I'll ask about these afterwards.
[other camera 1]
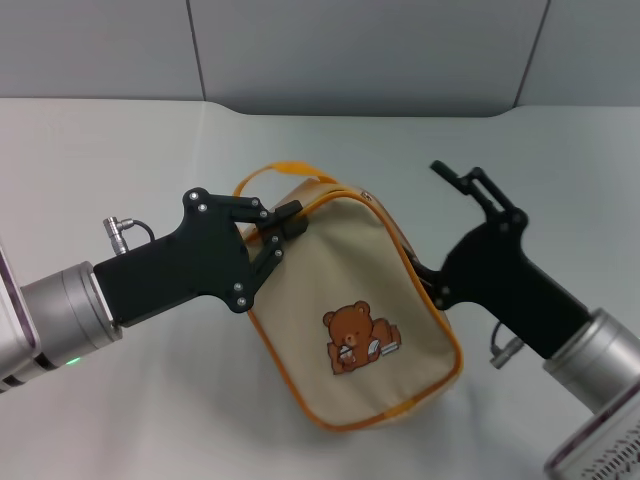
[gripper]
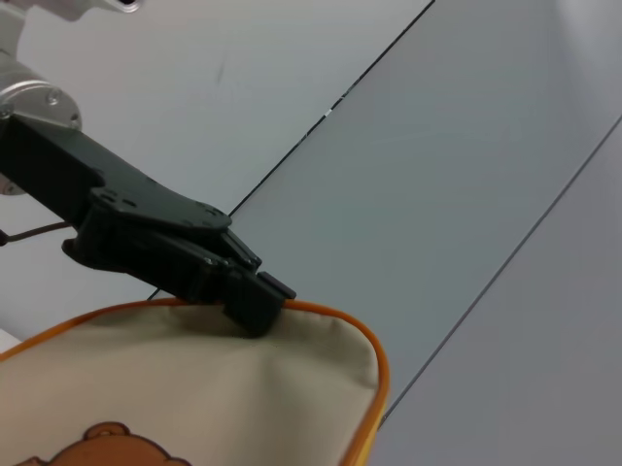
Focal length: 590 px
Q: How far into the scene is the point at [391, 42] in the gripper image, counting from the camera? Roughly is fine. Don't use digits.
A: Nine hundred ninety-eight millimetres
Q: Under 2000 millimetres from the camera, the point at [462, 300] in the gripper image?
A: Yes
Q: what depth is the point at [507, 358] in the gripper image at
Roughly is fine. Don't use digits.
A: Six hundred twenty-four millimetres
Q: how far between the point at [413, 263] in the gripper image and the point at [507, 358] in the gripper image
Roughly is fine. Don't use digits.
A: One hundred sixty-three millimetres
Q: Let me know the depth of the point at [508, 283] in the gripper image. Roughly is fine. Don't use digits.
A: Six hundred sixty-eight millimetres
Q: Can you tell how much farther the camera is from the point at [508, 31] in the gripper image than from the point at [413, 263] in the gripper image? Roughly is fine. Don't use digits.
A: One hundred forty-nine millimetres
